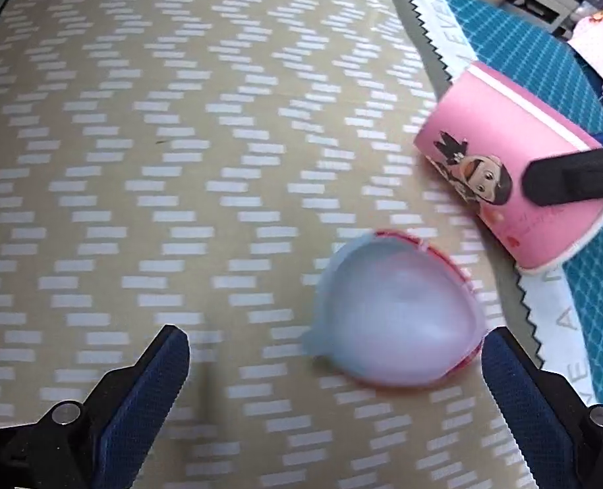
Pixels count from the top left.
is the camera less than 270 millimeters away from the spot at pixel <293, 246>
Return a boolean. true
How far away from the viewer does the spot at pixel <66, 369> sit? 123 millimeters
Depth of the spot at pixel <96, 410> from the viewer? 74 millimeters
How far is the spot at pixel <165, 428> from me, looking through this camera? 126 millimeters
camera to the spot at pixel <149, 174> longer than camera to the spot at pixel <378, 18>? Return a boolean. false
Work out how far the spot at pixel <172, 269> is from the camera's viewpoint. 148 millimeters
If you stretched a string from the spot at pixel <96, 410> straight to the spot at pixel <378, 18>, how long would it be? 276 millimeters
